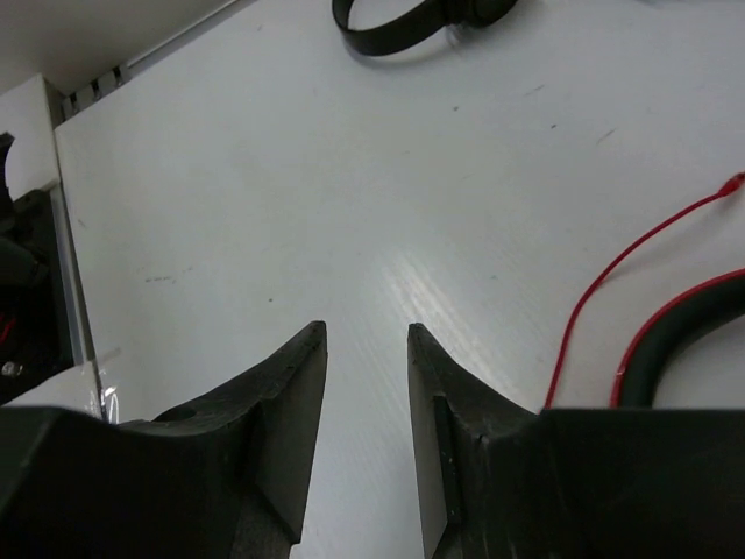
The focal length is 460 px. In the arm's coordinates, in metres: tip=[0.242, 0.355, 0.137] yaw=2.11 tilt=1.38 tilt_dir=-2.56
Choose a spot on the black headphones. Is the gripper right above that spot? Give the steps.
Black headphones: at (410, 23)
Where the gripper would land: (429, 413)
Error right in the picture ≈ 0.007 m, after correcting for the viewing angle (in raw pixels, the point is left of the landing spot)
Error up in the picture ≈ 0.278 m
Picture right, in the arm's axes = (cos(yaw), sin(yaw)) = (cos(2.11), sin(2.11)) = (-0.513, 0.858)
Picture up, in the arm's axes = (-sin(yaw), cos(yaw)) = (-0.858, -0.513)
Move = error right × picture right + error up × picture up = 0.007 × (-0.513, 0.858) + 0.278 × (-0.858, -0.513) = (-0.242, -0.137) m
New position = tip + move = (0.242, 0.355) + (-0.242, -0.137) = (0.000, 0.218) m
Length of the move = √((-0.242)² + (-0.137)²) = 0.278 m
Lined up (within 0.02 m)? 0.278 ≥ 0.02, so no
